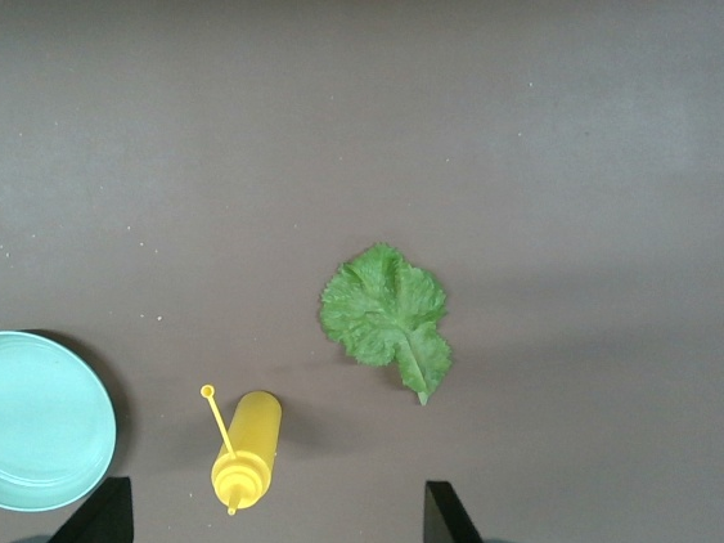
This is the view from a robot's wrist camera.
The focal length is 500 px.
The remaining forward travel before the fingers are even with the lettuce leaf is 33.8cm.
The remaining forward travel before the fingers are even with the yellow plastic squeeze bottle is 21.2cm.
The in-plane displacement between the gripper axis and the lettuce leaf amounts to 8.0cm right and 2.9cm up.
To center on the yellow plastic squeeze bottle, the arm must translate left.
